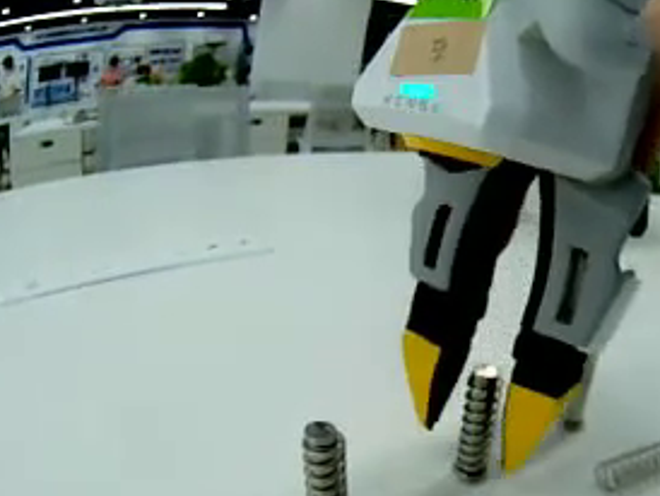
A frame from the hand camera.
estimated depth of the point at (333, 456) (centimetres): 16.6
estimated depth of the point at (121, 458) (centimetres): 23.6
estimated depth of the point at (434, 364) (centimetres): 20.7
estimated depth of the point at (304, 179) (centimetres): 88.2
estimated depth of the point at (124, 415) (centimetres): 27.0
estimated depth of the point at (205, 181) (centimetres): 86.0
